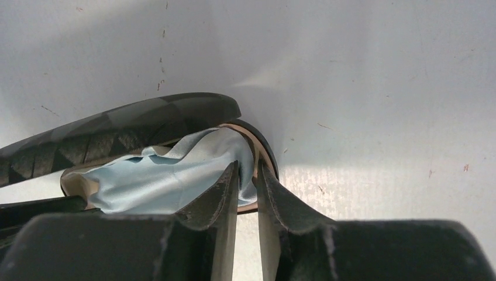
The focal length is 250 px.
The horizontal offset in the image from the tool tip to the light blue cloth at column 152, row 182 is 6.4 centimeters to the left.
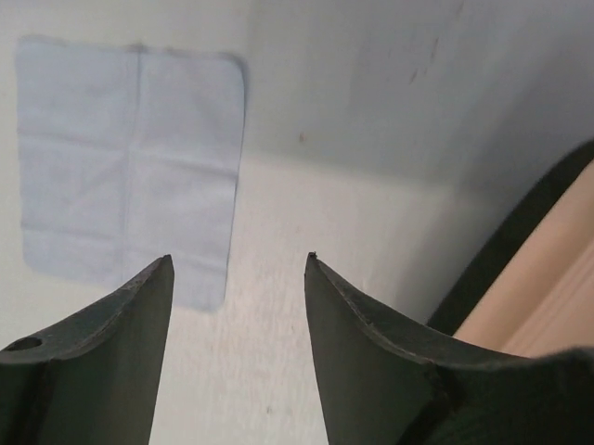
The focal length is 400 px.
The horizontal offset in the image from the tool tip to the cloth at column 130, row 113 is 5.8 centimeters to the left.
